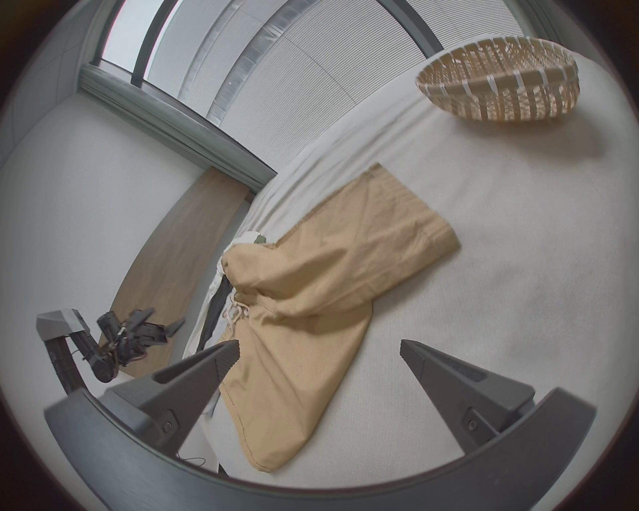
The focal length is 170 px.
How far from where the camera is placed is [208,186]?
111.2cm

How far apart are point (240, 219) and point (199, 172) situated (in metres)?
0.550

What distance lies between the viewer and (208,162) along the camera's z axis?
1129 mm

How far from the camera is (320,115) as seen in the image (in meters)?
0.927

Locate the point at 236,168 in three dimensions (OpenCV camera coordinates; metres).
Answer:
(-0.639, -0.685, 1.178)

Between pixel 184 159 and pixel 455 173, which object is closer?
pixel 455 173

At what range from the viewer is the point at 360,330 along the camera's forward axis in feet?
0.518

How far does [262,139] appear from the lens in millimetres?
1091

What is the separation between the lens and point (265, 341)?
0.702 feet

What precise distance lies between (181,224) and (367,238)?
119.3cm

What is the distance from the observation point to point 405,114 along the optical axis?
0.302 meters

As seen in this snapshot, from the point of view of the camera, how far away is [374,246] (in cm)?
16.0

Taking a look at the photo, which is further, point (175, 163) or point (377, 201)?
point (175, 163)

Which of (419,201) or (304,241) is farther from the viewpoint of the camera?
(304,241)

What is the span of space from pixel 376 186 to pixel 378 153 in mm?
107

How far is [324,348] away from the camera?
17.2 cm

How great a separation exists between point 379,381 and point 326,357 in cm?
6.0

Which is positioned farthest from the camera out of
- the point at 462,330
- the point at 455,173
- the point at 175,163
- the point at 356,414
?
the point at 175,163

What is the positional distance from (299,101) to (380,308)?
126.3cm

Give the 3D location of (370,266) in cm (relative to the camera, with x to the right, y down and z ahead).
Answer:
(4.7, 0.9, 15.4)

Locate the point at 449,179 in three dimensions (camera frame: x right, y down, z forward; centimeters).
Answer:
(15.1, -8.9, 15.9)

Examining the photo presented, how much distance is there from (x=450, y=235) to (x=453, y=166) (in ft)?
0.369

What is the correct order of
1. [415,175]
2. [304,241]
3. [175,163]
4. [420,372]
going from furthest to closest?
[175,163], [304,241], [415,175], [420,372]
